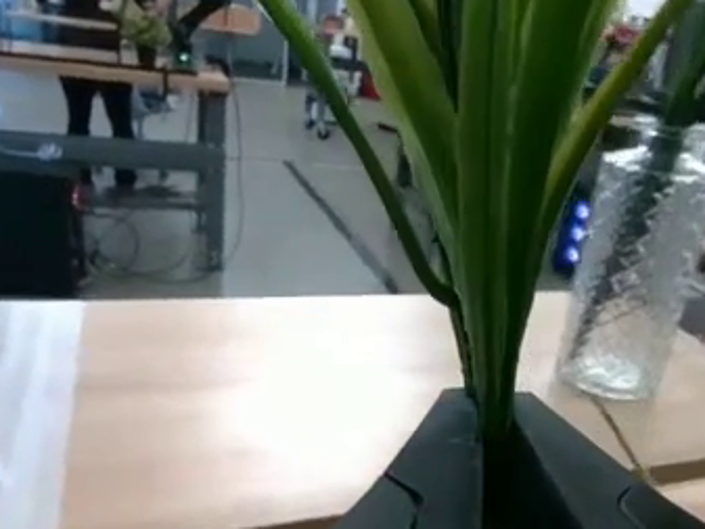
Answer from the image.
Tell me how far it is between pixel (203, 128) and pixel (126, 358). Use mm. 3321 mm
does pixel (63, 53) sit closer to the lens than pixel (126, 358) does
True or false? false
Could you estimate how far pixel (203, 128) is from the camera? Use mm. 3505 mm
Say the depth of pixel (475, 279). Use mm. 93 mm
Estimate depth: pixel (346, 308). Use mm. 397 mm
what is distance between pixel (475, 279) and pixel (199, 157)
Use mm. 3373 mm
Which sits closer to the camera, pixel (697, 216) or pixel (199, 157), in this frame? pixel (697, 216)
